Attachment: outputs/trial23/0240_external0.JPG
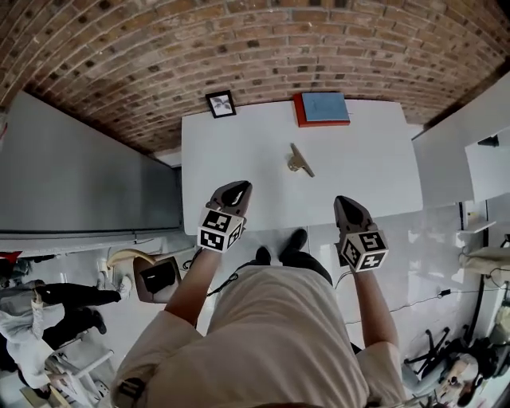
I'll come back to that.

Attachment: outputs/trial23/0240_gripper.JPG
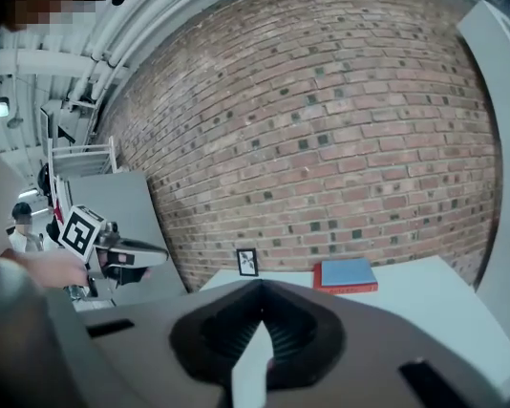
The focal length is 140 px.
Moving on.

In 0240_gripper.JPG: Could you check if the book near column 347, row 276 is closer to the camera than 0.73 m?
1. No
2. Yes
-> 2. Yes
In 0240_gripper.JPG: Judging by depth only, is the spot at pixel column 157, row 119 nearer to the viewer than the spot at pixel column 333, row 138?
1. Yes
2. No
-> 2. No
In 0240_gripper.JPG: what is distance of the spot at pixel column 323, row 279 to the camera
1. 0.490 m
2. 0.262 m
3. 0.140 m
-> 1. 0.490 m
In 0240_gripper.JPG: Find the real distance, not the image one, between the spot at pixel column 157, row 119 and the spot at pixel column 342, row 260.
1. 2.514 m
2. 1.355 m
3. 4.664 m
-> 2. 1.355 m
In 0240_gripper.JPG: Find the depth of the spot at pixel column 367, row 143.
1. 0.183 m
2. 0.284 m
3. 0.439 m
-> 3. 0.439 m
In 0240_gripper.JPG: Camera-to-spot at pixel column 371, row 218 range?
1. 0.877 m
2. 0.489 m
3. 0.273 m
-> 2. 0.489 m
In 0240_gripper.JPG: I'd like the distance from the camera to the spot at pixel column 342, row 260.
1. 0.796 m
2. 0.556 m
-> 2. 0.556 m
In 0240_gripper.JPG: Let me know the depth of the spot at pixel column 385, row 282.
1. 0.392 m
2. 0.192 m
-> 1. 0.392 m
